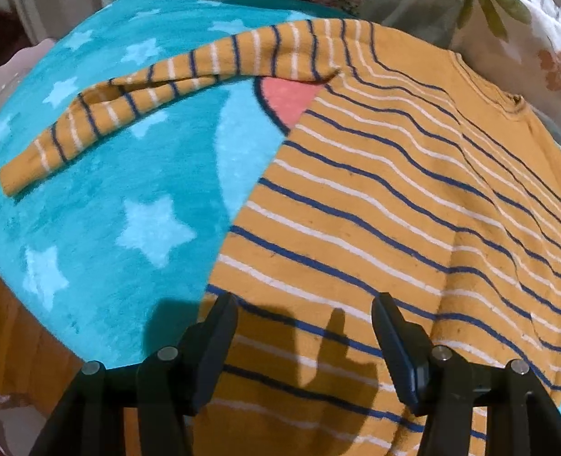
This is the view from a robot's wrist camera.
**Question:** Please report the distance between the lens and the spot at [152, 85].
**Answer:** 21.4 centimetres

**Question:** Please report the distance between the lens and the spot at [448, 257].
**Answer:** 19.0 centimetres

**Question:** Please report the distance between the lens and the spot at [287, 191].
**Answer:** 19.7 centimetres

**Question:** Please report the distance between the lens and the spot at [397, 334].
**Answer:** 8.3 centimetres

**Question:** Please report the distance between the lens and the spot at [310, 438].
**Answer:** 13.6 centimetres

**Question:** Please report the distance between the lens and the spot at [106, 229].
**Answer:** 18.3 centimetres

